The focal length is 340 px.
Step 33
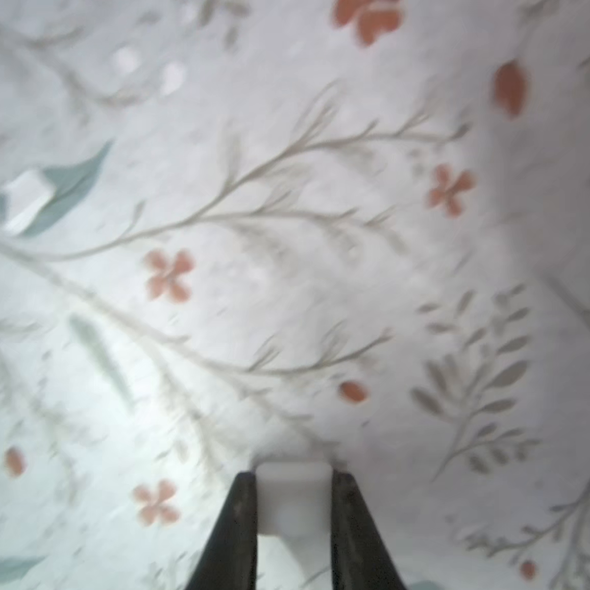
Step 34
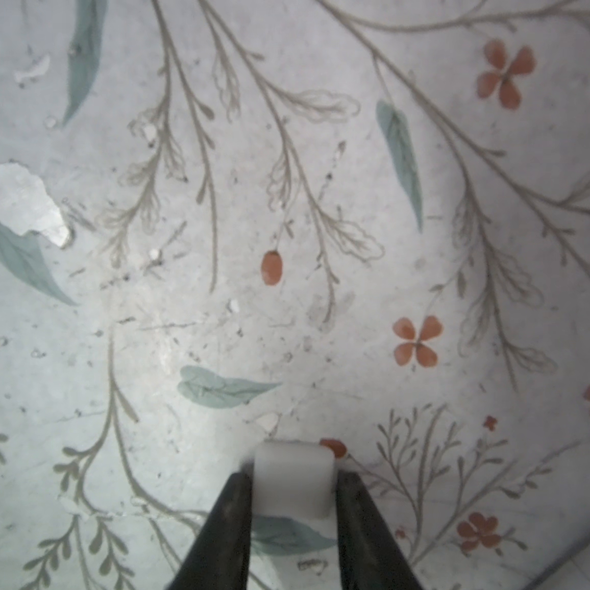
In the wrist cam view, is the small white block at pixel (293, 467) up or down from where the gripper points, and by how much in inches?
Approximately 0.3 inches up.
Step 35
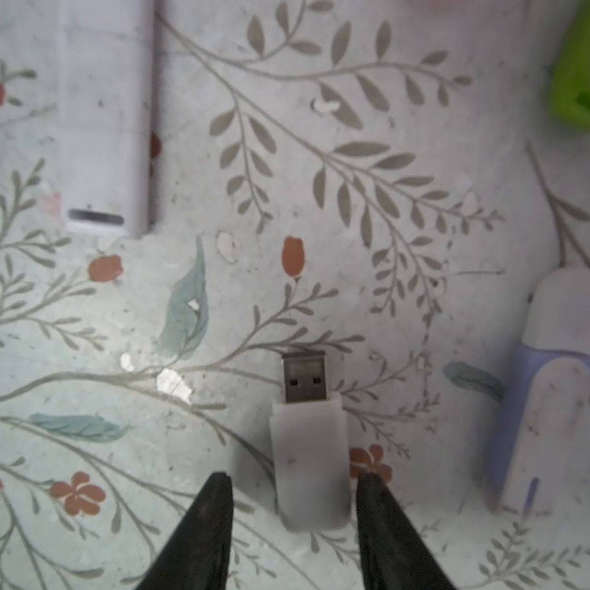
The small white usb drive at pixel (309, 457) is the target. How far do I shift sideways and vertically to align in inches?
I'd say 0.1 inches right and 0.4 inches up.
